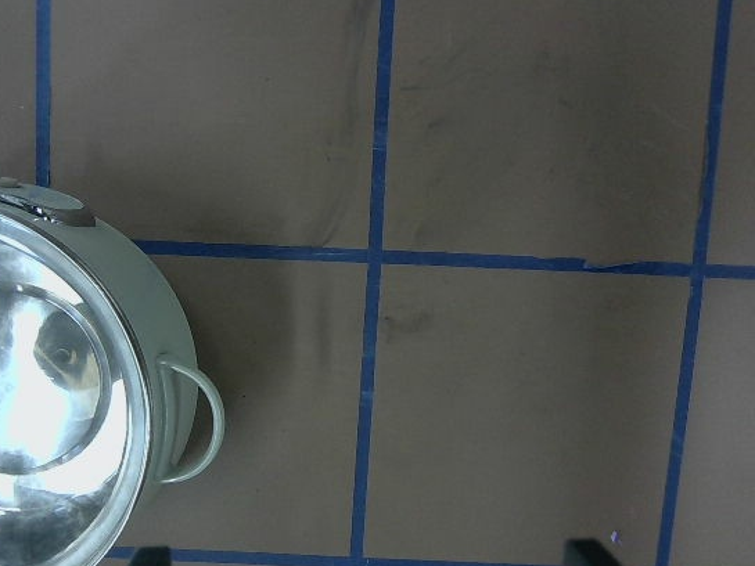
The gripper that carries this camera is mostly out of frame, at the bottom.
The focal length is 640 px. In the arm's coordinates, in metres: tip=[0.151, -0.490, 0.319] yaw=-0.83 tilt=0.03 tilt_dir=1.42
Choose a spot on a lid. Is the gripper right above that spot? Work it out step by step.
Lid: pixel (21, 389)
Going straight down, the gripper lands at: (340, 367)
Offset right in the image ≈ -0.212 m
Offset up in the image ≈ -0.002 m
Image right, in the arm's axes = (cos(yaw), sin(yaw)) = (cos(-0.83), sin(-0.83)) = (0.675, -0.738)
Image up, in the arm's axes = (-sin(yaw), cos(yaw)) = (0.738, 0.675)
Move = offset right × image right + offset up × image up = -0.212 × (0.675, -0.738) + (-0.002) × (0.738, 0.675) = (-0.145, 0.155) m
New position = tip + move = (0.151, -0.490) + (-0.145, 0.155) = (0.006, -0.335) m
Length of the move = √((-0.145)² + 0.155²) = 0.212 m
Lined up (within 0.02 m)? 0.212 ≥ 0.02, so no
